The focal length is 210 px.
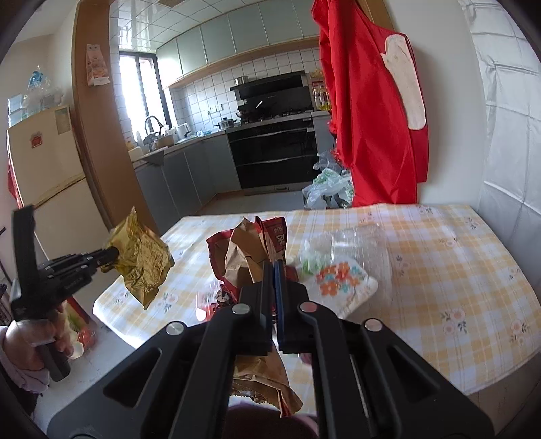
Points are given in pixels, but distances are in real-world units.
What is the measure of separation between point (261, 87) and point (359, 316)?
249.5cm

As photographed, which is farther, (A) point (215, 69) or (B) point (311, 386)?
(A) point (215, 69)

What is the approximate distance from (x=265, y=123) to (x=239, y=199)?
865mm

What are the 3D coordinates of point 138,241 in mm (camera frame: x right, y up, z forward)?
(-191, -36, 256)

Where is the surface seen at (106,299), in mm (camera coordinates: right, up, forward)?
(-519, -262, 465)

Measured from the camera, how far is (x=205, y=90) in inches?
93.05

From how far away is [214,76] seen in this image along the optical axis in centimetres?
223.9

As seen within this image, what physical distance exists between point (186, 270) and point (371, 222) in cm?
55.9

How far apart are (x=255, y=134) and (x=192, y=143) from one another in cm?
66.1

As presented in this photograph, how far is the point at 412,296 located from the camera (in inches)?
12.38

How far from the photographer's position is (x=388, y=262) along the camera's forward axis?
11.52 inches

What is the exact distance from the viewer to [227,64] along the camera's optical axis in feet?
6.604

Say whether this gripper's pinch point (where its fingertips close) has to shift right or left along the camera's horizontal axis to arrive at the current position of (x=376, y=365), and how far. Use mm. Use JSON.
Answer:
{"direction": "right", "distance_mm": 32}

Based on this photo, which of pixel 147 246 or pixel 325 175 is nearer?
pixel 147 246

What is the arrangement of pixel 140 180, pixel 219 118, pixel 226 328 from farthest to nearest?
1. pixel 219 118
2. pixel 140 180
3. pixel 226 328

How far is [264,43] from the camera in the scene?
1663 mm

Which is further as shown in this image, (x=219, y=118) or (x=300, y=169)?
(x=219, y=118)

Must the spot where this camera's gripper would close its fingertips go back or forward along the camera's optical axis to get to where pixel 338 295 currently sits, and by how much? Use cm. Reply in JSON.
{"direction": "forward", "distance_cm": 15.4}

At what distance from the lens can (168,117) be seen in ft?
8.025

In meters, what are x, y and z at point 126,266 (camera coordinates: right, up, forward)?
(-0.200, -0.070, 0.232)

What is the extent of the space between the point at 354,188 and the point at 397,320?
0.488 meters

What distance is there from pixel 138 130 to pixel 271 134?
158.1 centimetres

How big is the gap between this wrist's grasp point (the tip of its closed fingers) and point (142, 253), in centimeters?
22.7

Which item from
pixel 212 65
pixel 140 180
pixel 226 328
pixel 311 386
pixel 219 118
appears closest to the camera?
pixel 226 328

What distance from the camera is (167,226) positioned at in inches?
63.58

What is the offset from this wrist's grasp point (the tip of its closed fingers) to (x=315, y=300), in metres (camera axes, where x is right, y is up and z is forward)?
(0.066, -0.090, 0.163)

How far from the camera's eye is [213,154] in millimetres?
2193
